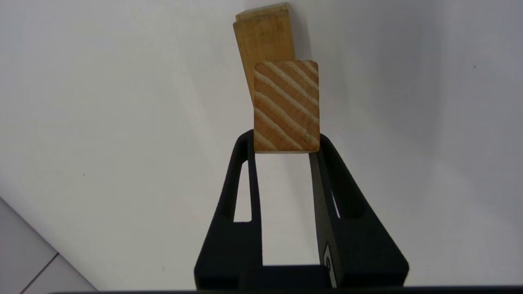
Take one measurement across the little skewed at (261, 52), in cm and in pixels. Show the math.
Physical size ≈ 2.8 cm
Edge pixels: (241, 58), (294, 45)
Size in the image = √((294 − 241)² + (58 − 45)²) = 55 px
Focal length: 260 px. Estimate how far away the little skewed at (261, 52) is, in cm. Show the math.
Depth = focal length × physical size ÷ size in the image = 260 × 2.8 ÷ 55 = 13.2 cm
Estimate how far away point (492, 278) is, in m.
0.272
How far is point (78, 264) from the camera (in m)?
0.390
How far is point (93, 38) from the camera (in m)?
0.196
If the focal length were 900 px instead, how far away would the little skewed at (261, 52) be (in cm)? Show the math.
Depth = focal length × physical size ÷ size in the image = 900 × 2.8 ÷ 55 = 45.8 cm
